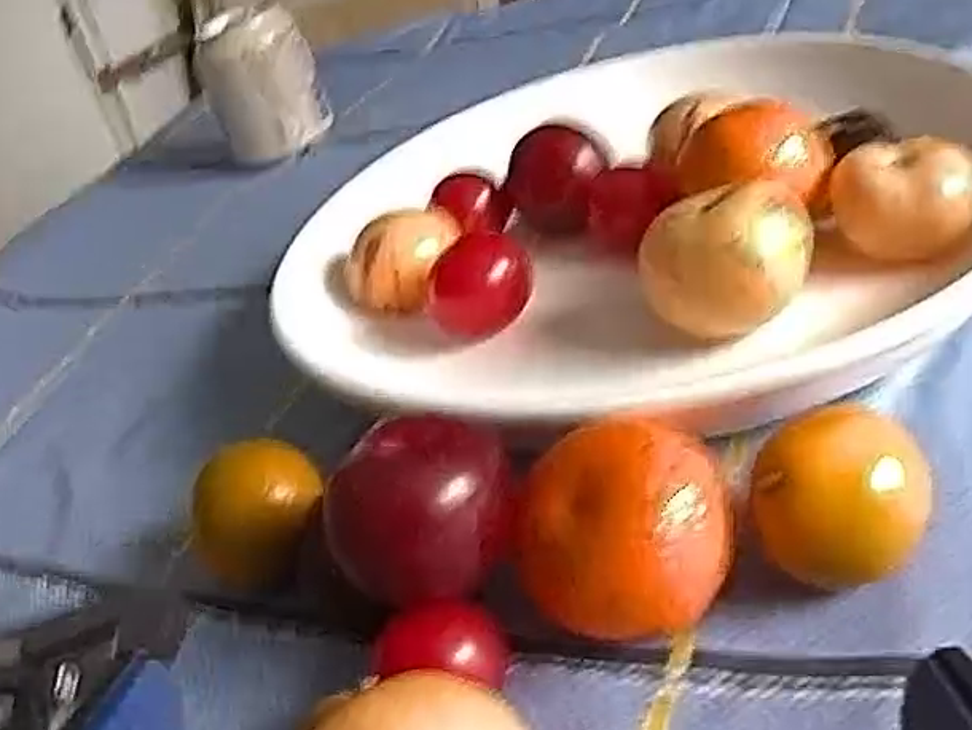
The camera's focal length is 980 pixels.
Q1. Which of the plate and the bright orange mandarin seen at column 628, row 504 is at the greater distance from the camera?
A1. The plate.

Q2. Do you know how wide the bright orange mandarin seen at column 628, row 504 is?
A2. About 1.7 inches.

